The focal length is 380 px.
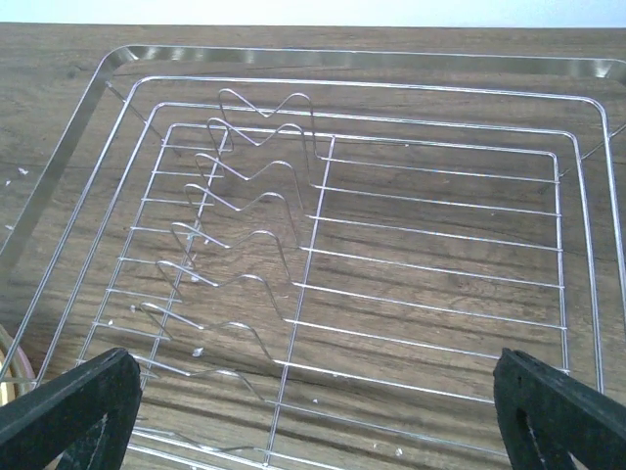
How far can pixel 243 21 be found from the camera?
47.4 centimetres

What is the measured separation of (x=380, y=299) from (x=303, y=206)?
0.11 metres

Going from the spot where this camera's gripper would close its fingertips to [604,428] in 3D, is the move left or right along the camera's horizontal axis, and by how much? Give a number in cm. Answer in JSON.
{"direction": "right", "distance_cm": 4.5}

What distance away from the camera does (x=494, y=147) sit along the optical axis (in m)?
0.36

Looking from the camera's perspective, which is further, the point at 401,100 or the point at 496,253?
the point at 401,100

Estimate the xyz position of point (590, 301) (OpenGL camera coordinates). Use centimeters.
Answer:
(22.1, -5.2, -29.9)

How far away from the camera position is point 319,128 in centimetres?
40.0

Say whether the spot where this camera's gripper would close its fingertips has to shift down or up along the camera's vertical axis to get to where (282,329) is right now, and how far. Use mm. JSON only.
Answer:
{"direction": "down", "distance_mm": 45}

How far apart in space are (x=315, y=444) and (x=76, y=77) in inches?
19.97

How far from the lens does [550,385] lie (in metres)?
0.07

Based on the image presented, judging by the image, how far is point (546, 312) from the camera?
299 mm

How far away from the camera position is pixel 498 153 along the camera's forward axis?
360mm

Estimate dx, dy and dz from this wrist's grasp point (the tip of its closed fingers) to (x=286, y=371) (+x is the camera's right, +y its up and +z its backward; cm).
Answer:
(-2.2, -7.7, -21.7)

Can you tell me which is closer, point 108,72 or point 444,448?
point 444,448

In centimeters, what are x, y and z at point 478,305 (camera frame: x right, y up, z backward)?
(13.6, -5.8, -30.9)

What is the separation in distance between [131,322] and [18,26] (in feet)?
1.62

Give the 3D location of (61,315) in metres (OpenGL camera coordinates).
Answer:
(-0.234, -0.076, -0.354)

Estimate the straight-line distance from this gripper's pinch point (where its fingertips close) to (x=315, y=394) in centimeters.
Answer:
22.3

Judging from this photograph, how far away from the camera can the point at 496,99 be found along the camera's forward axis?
384 millimetres

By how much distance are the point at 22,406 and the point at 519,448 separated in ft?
0.32

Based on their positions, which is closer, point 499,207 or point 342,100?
point 499,207

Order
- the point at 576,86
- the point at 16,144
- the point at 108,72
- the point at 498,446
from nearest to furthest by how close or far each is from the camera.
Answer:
the point at 498,446
the point at 108,72
the point at 576,86
the point at 16,144

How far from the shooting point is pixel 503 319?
302 mm

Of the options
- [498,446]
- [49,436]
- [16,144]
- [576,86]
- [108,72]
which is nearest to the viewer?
[49,436]

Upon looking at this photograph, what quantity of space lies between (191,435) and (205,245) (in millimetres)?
162

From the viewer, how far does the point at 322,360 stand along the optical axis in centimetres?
30.8

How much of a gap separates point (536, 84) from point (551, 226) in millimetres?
159
